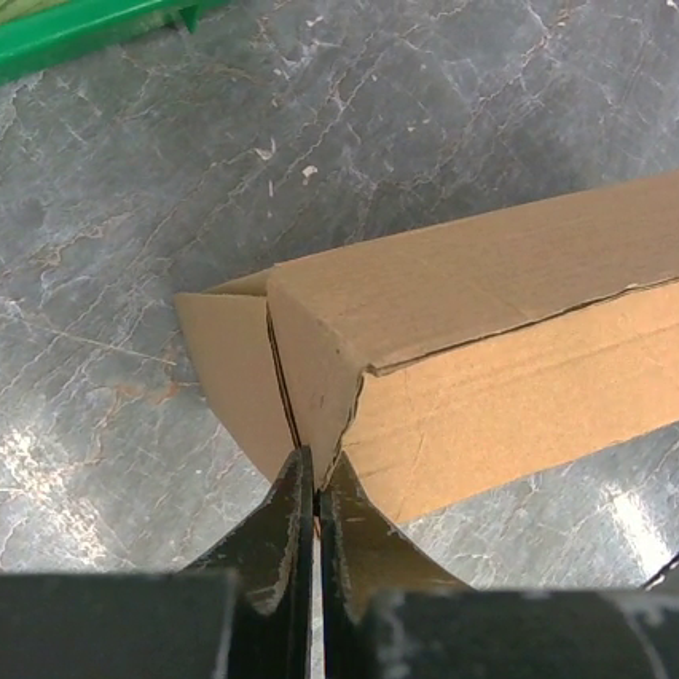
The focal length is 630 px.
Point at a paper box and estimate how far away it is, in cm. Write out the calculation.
Pixel: (502, 357)
Endpoints: (498, 212), (561, 462)
Apparent span = √((561 − 498)² + (462 − 212)²) = 258 px
Real span ≈ 7.2 cm
Depth = focal length × real span ÷ apparent span = 630 × 7.2 ÷ 258 = 17.6 cm
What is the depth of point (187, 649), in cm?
3.3
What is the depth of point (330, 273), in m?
0.139
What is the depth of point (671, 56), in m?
0.395
